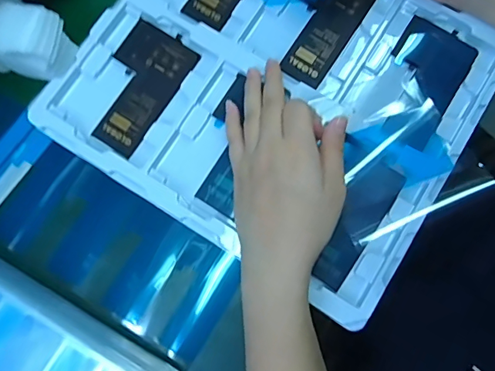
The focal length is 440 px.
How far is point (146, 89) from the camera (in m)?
0.381
